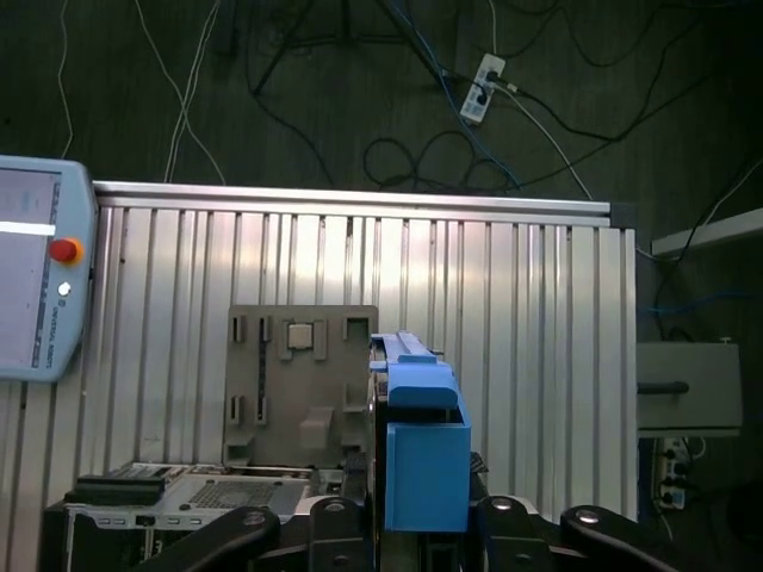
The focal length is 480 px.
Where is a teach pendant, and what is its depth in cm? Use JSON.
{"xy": [36, 280], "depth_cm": 62.4}
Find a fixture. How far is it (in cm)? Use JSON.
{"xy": [301, 381], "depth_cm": 64.9}
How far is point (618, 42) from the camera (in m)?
1.596
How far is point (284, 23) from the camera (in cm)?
157.2
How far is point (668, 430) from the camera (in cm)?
111.5
